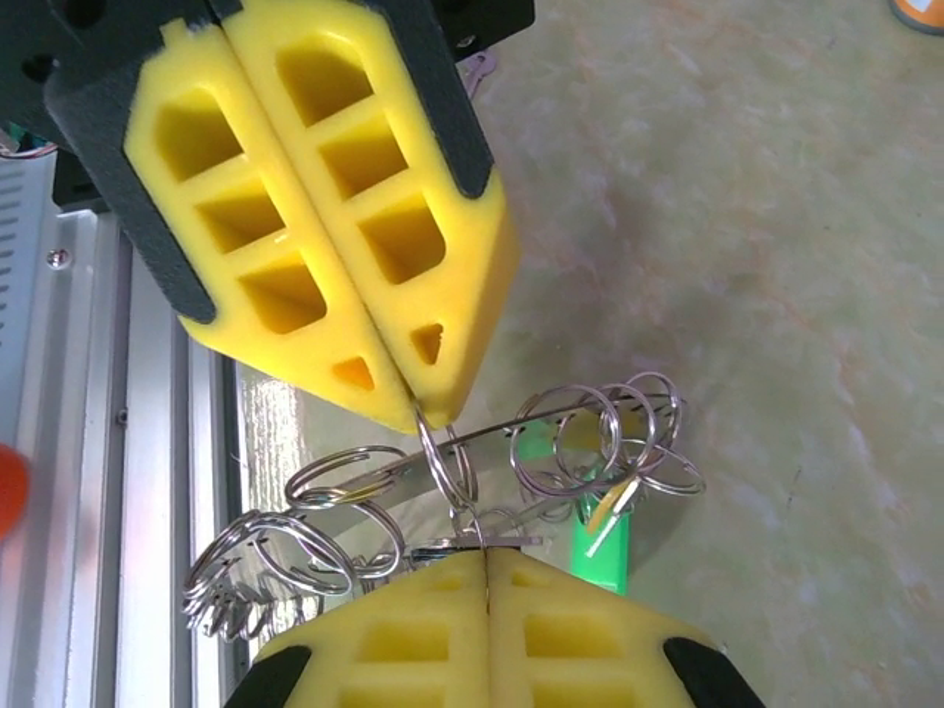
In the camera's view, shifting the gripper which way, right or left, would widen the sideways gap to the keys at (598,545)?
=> left
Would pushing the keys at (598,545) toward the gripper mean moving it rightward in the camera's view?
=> no
